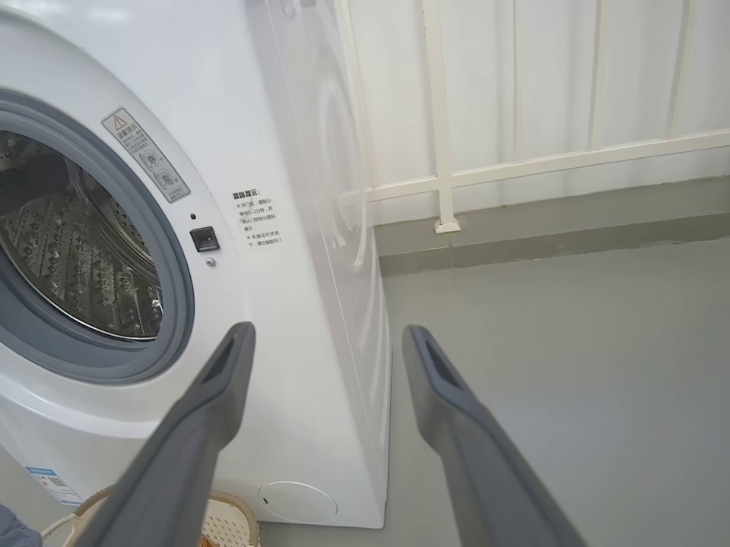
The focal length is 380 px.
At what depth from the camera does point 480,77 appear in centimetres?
87.6

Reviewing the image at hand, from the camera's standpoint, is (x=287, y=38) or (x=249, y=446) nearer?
(x=287, y=38)

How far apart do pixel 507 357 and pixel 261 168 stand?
24.66 inches

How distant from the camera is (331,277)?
13.21 inches

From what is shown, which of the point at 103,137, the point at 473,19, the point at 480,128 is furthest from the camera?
the point at 480,128

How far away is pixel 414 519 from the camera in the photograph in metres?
0.504

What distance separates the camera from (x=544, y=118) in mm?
920

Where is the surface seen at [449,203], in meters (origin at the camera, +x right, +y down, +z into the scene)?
(0.219, -0.185, 1.011)

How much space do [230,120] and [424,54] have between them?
2.468 feet

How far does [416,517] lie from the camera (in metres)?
0.506

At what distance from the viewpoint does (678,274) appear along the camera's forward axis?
0.846 meters

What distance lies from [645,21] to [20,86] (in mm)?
1090

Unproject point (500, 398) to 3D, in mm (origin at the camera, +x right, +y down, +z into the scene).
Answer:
(226, 210, 654)

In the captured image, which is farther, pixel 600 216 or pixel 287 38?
pixel 600 216

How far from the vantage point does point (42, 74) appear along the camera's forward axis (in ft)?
0.792

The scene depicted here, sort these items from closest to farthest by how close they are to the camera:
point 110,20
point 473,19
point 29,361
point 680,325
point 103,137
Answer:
point 110,20
point 103,137
point 29,361
point 680,325
point 473,19

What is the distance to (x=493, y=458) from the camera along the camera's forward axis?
0.065m

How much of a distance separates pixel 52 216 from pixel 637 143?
121.2 cm

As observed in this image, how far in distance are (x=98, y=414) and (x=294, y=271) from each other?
0.375 m

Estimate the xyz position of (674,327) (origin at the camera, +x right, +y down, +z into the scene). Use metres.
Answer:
(0.555, 0.098, 0.721)

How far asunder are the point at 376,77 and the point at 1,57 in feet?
2.503

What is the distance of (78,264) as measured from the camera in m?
0.498

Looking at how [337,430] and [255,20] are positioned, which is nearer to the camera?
[255,20]
